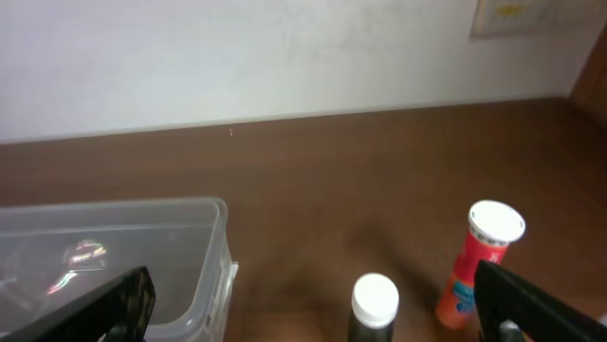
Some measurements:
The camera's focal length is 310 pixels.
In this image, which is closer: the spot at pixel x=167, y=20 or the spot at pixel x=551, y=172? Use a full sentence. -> In the depth comparison of the spot at pixel x=167, y=20 and the spot at pixel x=551, y=172, the closer one is the spot at pixel x=551, y=172.
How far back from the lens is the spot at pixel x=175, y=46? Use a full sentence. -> In camera coordinates, the spot at pixel x=175, y=46 has a depth of 0.55 m.
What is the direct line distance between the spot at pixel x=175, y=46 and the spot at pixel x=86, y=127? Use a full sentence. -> The distance separating the spot at pixel x=175, y=46 and the spot at pixel x=86, y=127 is roughly 0.27 m.
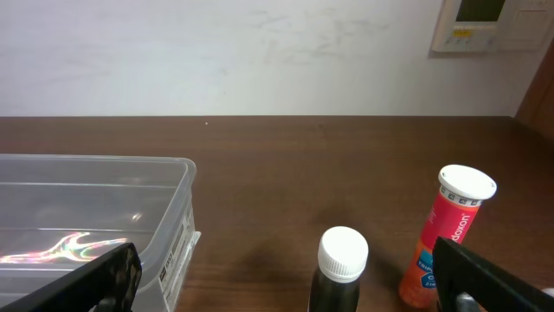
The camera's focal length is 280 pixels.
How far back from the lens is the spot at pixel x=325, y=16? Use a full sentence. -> In camera coordinates, the spot at pixel x=325, y=16 has a depth of 0.53 m.
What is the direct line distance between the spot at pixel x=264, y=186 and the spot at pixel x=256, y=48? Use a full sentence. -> The distance separating the spot at pixel x=264, y=186 and the spot at pixel x=256, y=48 is roughly 0.30 m.
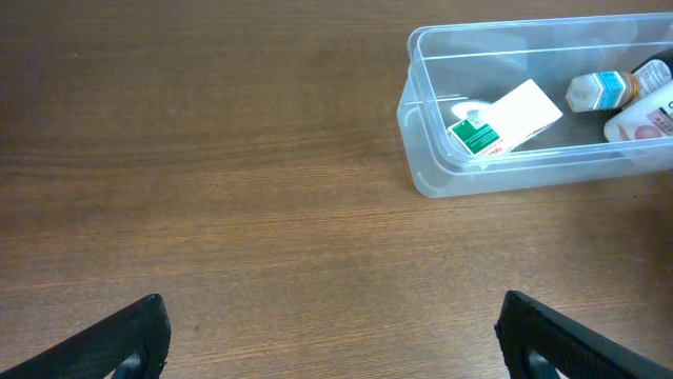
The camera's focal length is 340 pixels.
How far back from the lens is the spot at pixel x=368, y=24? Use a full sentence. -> In camera coordinates, the spot at pixel x=368, y=24 has a depth of 0.42 m.
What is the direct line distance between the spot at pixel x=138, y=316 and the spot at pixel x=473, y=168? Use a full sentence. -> The distance separating the spot at pixel x=138, y=316 and the spot at pixel x=473, y=168 is roughly 0.25 m.
